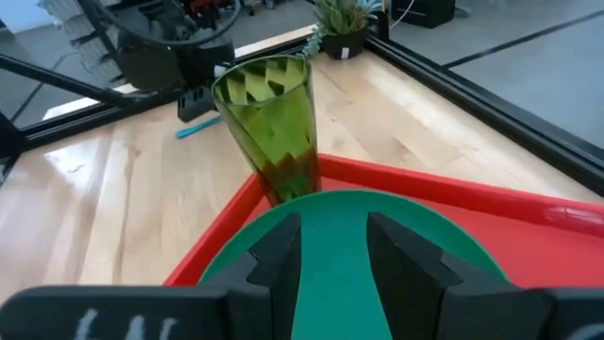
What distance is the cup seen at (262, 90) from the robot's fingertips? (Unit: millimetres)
about 227 millimetres
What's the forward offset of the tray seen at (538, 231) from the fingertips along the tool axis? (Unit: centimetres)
about 14.6 centimetres
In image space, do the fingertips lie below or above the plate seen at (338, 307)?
above
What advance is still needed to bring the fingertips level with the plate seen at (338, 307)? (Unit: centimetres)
about 10.6 centimetres
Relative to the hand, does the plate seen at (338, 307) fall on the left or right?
right
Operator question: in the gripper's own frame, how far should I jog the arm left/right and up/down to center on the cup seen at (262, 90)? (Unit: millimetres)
left by 52 millimetres, up by 24 millimetres
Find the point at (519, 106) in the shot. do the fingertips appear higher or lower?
lower
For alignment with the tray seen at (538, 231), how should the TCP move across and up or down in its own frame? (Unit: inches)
right by 8.2 inches, down by 3.8 inches
